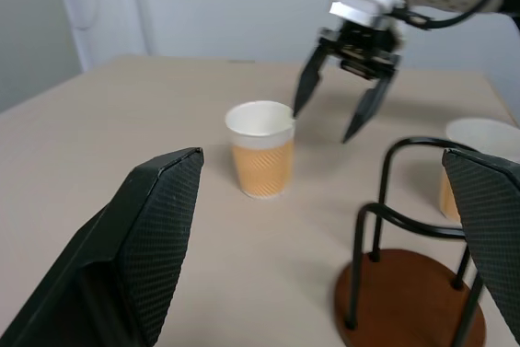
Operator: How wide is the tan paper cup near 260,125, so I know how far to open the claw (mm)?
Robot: approx. 62mm
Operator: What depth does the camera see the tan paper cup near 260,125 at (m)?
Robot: approx. 0.389m
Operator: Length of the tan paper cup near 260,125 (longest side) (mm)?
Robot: approx. 103mm
